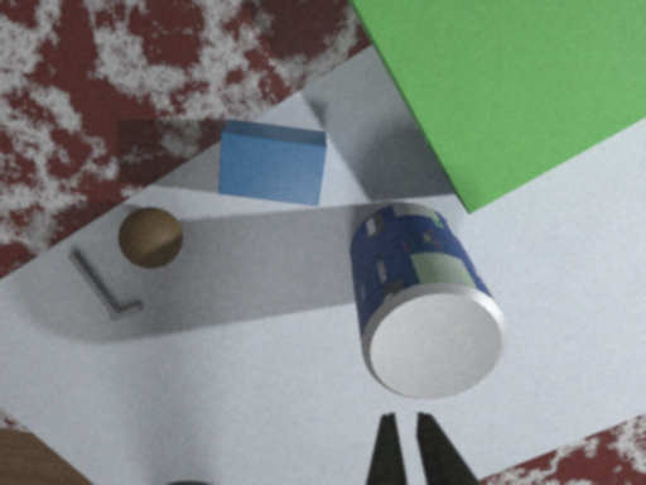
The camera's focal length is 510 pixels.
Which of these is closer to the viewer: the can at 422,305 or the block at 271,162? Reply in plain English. I'd say the can.
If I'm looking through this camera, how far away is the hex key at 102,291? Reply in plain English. I'd say 357 millimeters.
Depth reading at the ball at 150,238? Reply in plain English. The ball at 150,238 sits about 305 millimeters away.
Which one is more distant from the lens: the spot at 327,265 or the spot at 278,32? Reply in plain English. The spot at 327,265 is the farther one.
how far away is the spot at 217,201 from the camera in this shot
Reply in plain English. Approximately 335 millimeters.
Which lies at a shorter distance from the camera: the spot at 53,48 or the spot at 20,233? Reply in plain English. The spot at 53,48 is nearer the lens.
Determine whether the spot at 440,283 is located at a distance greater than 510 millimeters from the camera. nope
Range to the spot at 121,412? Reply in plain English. It's 415 millimeters away.
